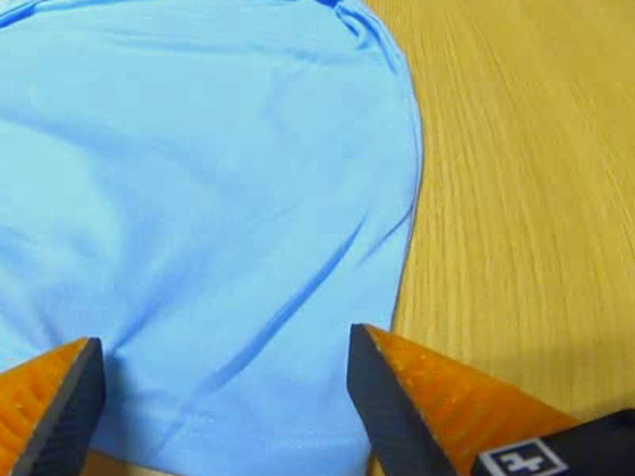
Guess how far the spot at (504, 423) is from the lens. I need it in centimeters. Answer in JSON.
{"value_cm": 10.5}

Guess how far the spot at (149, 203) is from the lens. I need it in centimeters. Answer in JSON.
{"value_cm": 20.3}

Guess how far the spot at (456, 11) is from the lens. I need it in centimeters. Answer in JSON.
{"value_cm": 37.3}

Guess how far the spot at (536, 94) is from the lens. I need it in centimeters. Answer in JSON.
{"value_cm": 28.7}

